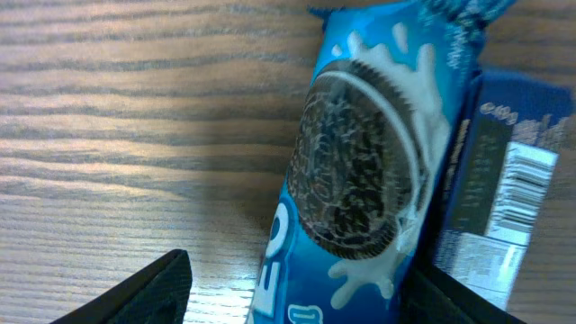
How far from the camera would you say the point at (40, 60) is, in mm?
Somewhere near 124 millimeters.

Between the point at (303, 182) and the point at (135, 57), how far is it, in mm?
It's about 93 millimeters.

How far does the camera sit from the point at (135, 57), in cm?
12.0 centimeters or so.

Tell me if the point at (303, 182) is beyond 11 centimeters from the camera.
no

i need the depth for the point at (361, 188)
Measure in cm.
Somewhere near 7.3 centimeters.

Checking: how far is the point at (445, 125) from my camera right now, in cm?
7.5 centimeters from the camera.

